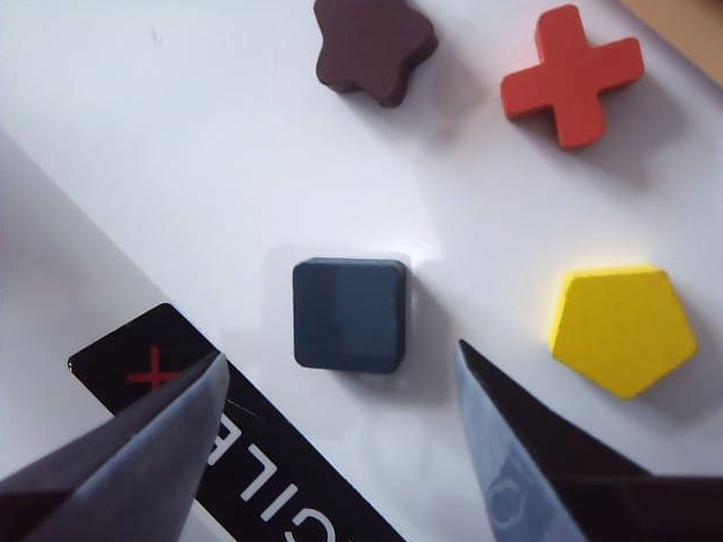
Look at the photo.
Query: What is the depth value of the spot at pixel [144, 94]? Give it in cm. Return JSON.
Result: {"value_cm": 17.4}
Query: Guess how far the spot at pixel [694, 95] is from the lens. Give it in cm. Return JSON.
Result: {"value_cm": 13.5}
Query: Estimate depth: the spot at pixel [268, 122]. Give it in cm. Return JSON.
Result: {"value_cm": 16.5}
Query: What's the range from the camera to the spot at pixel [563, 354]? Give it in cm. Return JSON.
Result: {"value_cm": 14.2}
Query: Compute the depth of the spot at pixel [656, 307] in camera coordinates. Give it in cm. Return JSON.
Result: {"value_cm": 13.4}
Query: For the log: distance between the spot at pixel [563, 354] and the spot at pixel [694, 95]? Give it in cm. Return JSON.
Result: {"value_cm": 7.6}
